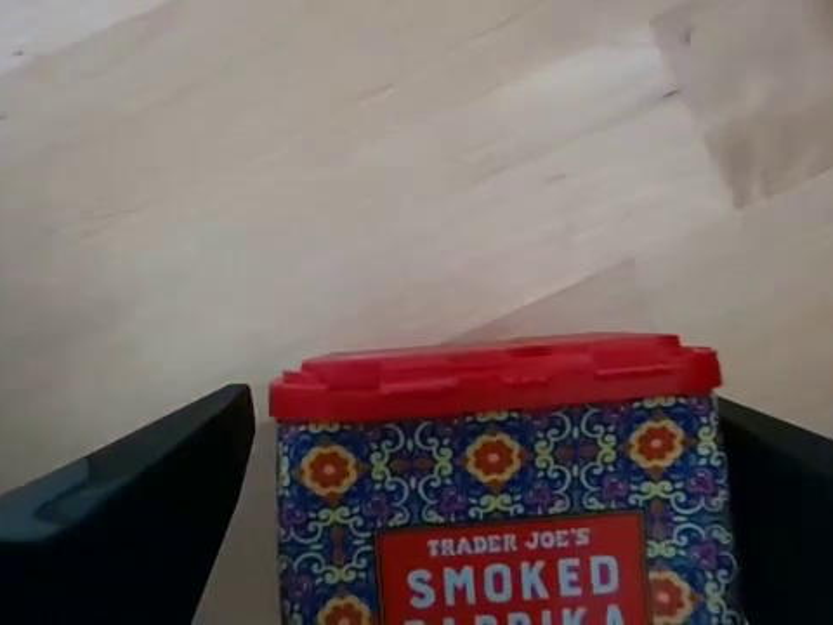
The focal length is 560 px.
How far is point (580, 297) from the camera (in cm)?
12.5
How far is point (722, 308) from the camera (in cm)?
12.4
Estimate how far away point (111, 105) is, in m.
0.127
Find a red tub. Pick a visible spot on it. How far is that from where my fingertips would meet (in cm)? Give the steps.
Where the fingertips would meet: at (463, 411), depth ~ 10.9 cm
Red tub: at (495, 506), depth ~ 7.9 cm
Ahead = object depth - fingertip depth = 7.9 - 10.9 = -3.0 cm
Right of the fingertips ~ 0.2 cm
Down from the fingertips ~ 0.8 cm
Straight-line distance = sqrt(ahead**2 + right**2 + down**2) = sqrt((-3.0)**2 + 0.2**2 + 0.8**2) = 3.1 cm
